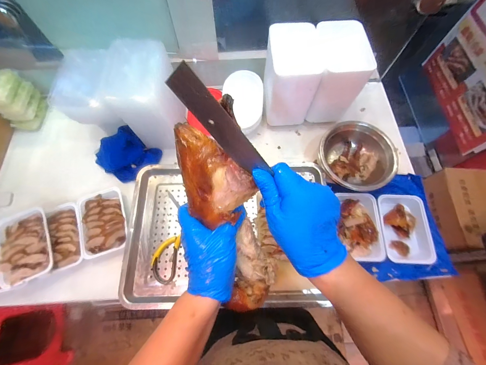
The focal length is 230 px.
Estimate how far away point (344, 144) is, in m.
0.559
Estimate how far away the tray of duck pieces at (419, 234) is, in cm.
56.4
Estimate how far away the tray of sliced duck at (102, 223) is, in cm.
58.4
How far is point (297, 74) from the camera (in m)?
0.556
